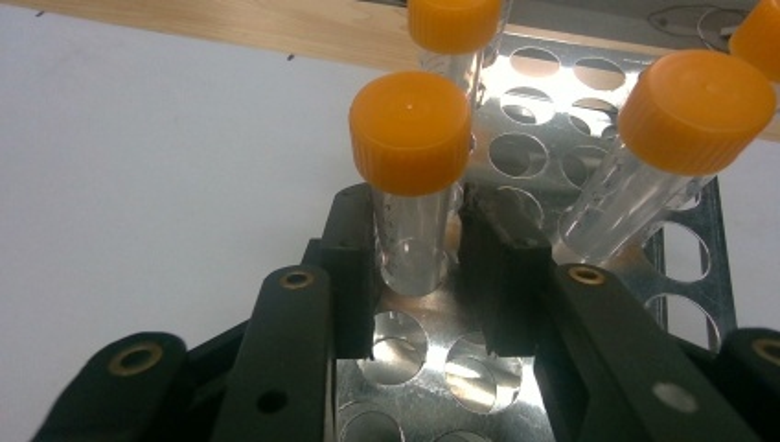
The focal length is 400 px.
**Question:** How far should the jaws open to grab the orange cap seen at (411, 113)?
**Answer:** 1.7 cm.

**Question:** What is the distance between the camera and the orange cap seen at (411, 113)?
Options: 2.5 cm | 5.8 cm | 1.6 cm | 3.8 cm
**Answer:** 5.8 cm

